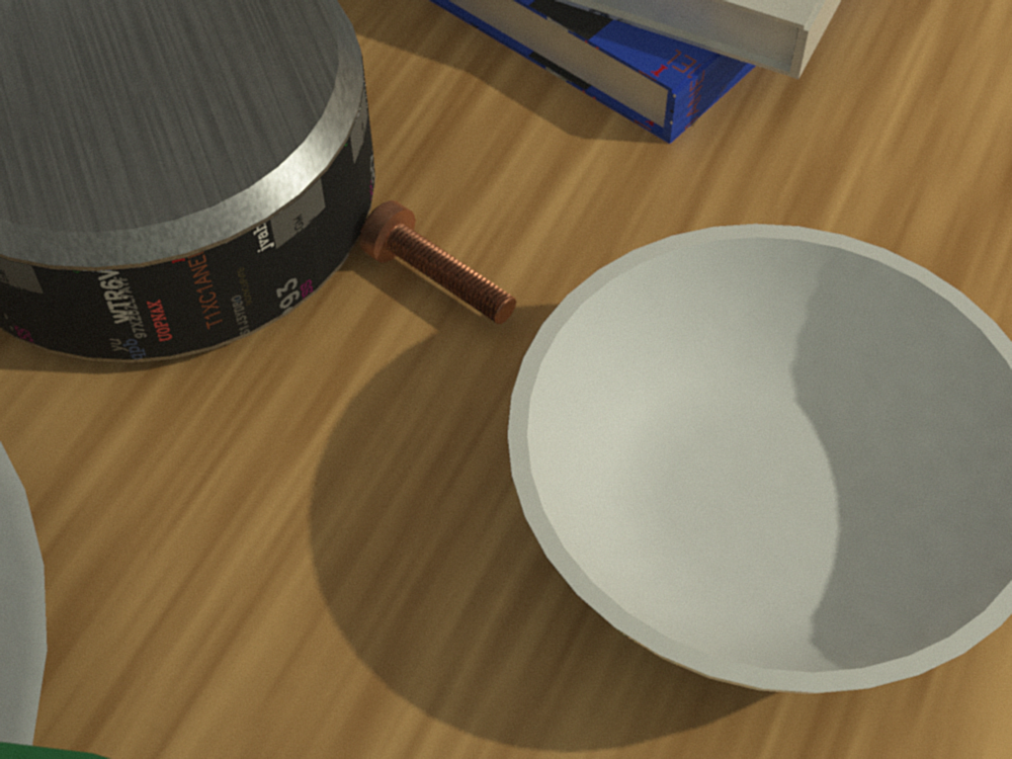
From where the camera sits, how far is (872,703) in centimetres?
23.0

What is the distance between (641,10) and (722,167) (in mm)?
36

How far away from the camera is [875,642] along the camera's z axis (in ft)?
0.733

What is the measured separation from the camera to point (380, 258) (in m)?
0.277

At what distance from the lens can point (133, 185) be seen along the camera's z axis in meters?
0.246

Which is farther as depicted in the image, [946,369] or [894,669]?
[946,369]

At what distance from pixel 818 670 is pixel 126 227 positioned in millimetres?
130

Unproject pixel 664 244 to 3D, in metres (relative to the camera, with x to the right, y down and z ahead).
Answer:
(0.027, -0.023, 0.250)

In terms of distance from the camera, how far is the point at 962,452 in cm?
24.2

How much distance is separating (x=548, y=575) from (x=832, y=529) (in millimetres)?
48

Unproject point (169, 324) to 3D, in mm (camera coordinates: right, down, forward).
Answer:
(-58, -10, 255)

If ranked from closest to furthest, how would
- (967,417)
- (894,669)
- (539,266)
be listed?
(894,669), (967,417), (539,266)

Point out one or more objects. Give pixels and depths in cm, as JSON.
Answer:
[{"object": "bolt", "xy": [430, 260], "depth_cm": 27.1}]

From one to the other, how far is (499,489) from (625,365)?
3.0 cm

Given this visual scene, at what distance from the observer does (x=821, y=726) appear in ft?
0.746

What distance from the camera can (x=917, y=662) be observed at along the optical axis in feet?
0.677

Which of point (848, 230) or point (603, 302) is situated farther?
point (848, 230)

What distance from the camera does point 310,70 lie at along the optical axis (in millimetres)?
261
